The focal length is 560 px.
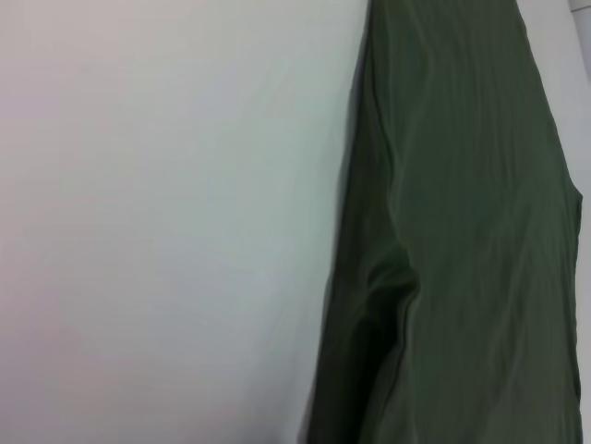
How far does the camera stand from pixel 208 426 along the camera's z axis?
161 millimetres

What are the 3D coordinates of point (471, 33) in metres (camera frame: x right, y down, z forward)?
(0.138, -0.146, 0.432)

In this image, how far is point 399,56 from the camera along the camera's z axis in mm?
307

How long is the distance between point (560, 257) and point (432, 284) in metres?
0.39

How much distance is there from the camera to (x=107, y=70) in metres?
0.14

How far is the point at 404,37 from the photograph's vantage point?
12.49 inches

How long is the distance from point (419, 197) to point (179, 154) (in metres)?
0.18

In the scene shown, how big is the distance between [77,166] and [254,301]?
0.07m

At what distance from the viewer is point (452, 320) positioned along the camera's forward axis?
1.094 ft

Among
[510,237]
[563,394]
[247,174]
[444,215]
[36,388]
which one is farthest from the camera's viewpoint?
[563,394]

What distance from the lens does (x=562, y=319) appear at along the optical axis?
613mm

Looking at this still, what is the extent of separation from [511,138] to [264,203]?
377mm

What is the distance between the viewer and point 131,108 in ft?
0.49

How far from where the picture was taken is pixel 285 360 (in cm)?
19.5

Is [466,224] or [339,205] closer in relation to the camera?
[339,205]

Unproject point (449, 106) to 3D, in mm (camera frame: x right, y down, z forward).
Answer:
(105, -78, 372)

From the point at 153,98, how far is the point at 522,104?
0.48m

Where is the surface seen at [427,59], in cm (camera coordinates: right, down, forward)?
(8.4, -10.1, 34.5)

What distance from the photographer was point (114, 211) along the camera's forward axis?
14.2 centimetres

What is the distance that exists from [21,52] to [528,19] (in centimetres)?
62.8

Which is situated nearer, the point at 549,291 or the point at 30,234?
the point at 30,234

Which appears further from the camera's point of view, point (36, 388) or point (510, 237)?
point (510, 237)

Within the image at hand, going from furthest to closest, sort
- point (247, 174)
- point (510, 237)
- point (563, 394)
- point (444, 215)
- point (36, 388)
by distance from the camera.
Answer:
point (563, 394) > point (510, 237) > point (444, 215) > point (247, 174) > point (36, 388)
